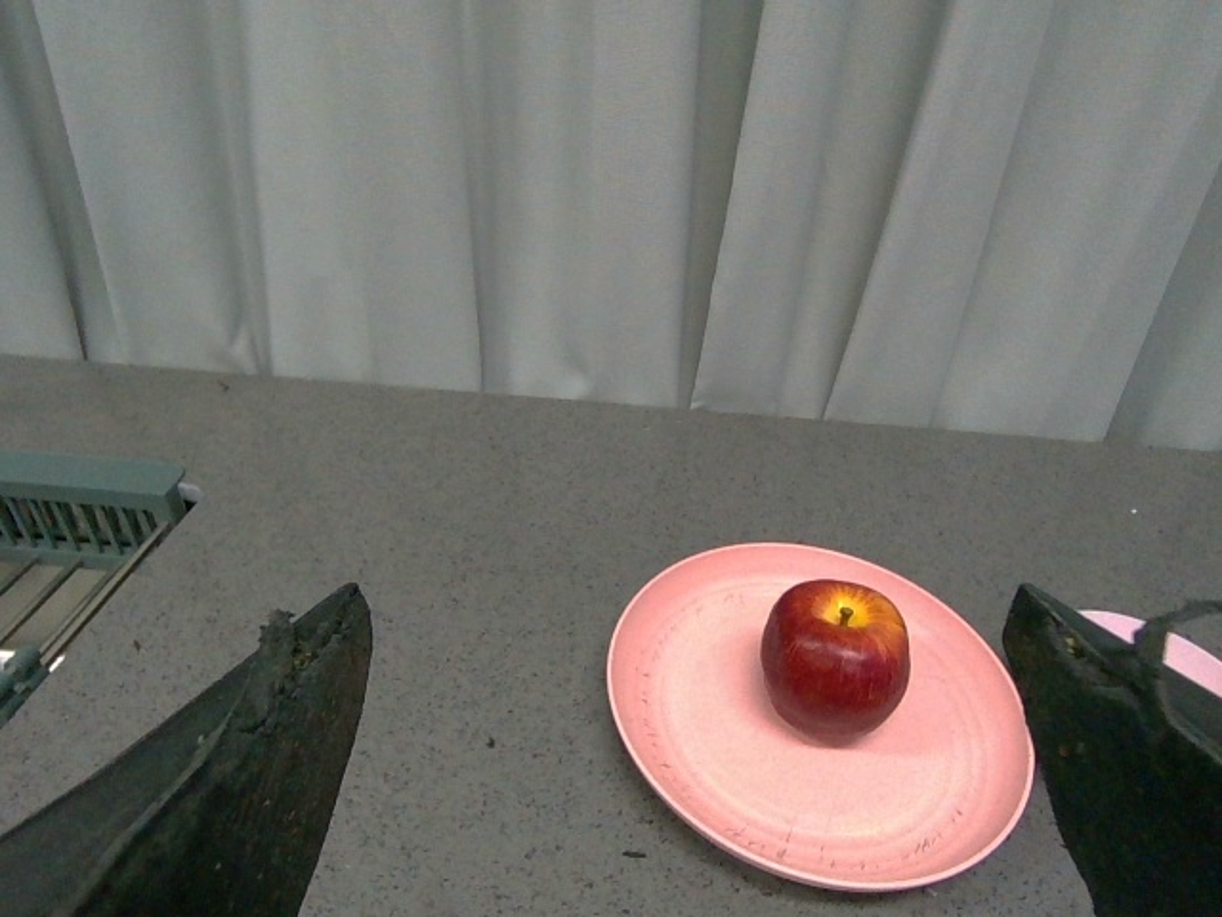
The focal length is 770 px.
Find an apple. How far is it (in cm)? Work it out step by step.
Pixel: (835, 660)
Edge pixels: (835, 579), (835, 744)
Size in pixels = 744 - 579 = 165 px
Actual size ≈ 8.5 cm
Distance from the camera = focal length · actual size / size in pixels = 770 · 8.5 / 165 = 39.7 cm
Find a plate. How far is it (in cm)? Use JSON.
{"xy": [707, 734], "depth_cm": 41.4}
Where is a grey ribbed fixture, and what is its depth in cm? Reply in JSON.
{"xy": [77, 505], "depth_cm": 60.1}
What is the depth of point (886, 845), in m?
0.368
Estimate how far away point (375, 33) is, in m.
0.583
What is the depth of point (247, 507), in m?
0.584
